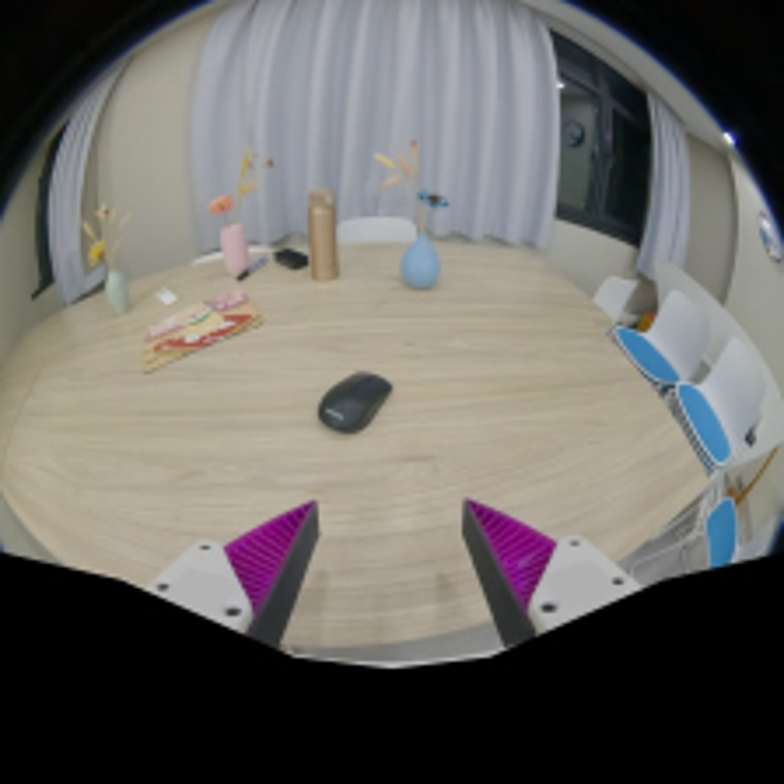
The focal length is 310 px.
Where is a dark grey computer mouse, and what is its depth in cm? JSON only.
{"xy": [355, 400], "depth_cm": 35.5}
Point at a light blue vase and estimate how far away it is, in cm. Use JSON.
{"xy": [421, 257], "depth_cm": 59.5}
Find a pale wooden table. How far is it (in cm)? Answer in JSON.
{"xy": [211, 456], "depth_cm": 31.2}
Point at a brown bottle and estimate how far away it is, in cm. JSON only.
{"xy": [323, 236], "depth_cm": 59.9}
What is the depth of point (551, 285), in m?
0.783
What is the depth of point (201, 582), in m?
0.067
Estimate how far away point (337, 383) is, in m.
0.419
